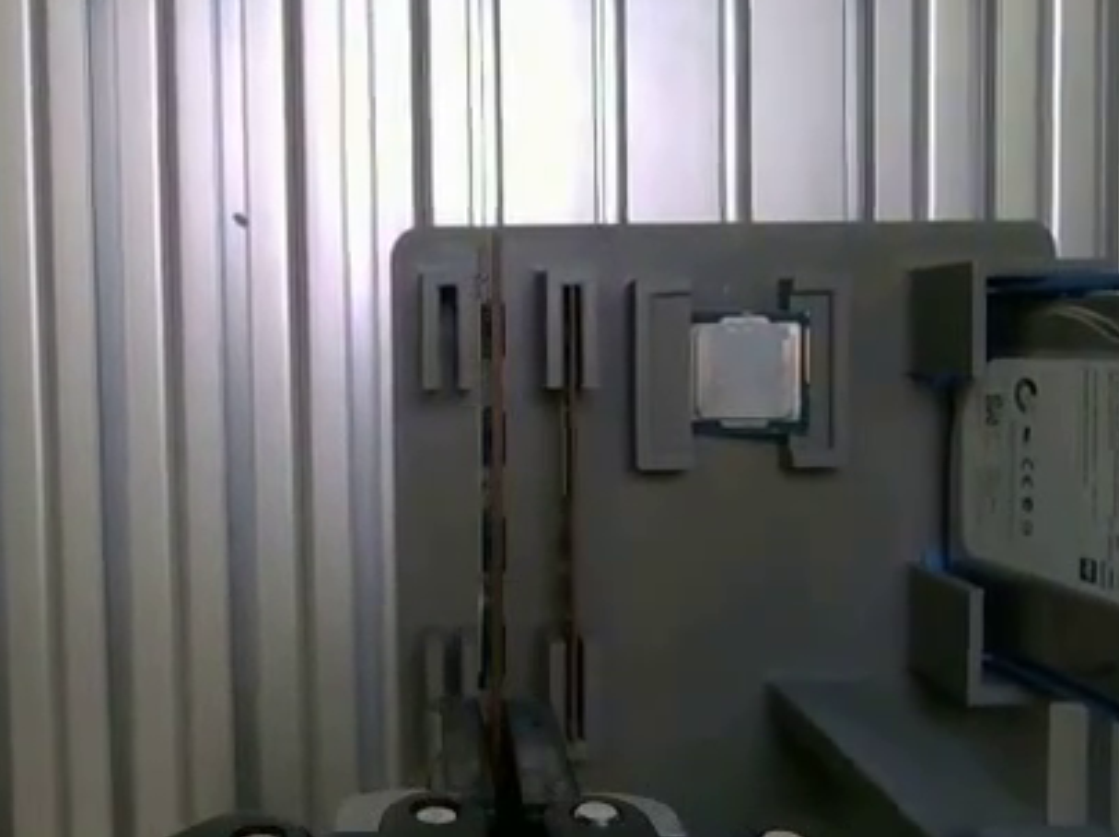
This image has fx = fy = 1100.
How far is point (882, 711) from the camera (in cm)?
31.5
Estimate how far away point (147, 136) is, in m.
0.339
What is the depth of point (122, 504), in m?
0.344
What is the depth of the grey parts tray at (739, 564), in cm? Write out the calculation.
Real size ~ 17.0 cm
Edges: (399, 526), (943, 526)
Size in the image = 943 - 399 = 544 px
Distance from the camera = focal length * real size / size in the image = 1100 * 17.0 / 544 = 34.4 cm
